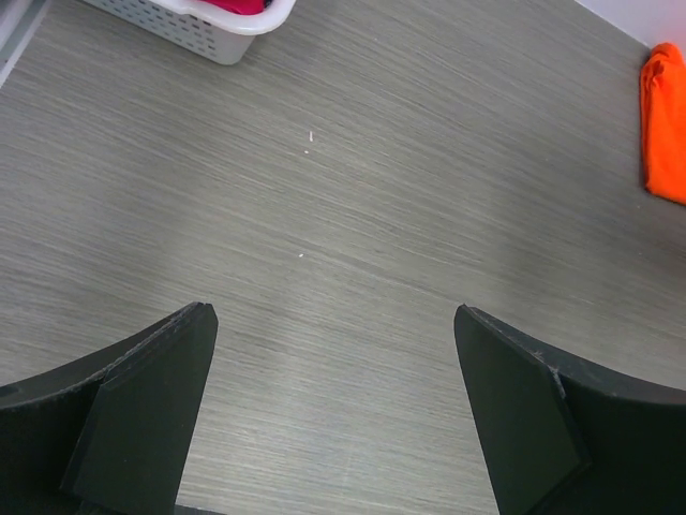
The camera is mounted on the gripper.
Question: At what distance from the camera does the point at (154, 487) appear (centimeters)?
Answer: around 10.0 cm

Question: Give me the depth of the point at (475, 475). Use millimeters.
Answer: around 398 mm

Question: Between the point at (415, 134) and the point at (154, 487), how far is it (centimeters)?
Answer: around 41.4 cm

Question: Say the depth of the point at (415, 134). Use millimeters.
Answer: around 449 mm

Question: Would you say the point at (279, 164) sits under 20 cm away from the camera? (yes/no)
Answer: no

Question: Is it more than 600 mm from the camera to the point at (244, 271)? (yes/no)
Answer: no

